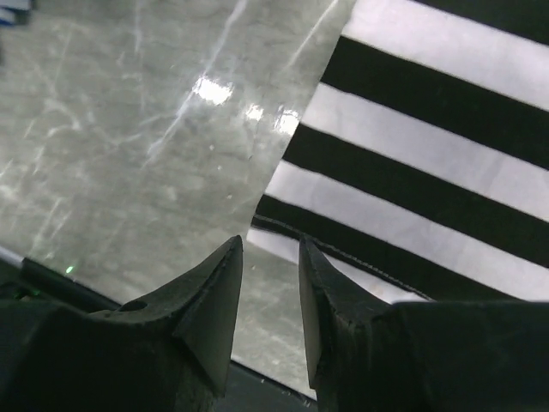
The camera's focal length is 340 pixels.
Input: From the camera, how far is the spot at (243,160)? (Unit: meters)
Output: 0.166 m
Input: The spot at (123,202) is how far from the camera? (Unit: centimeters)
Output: 19.7 cm
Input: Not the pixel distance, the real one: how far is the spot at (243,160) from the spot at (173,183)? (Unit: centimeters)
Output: 4.4 cm
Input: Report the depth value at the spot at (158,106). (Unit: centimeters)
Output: 16.6 cm
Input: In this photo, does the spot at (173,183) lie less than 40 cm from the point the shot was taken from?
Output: yes
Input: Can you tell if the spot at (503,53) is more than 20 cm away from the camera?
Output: no
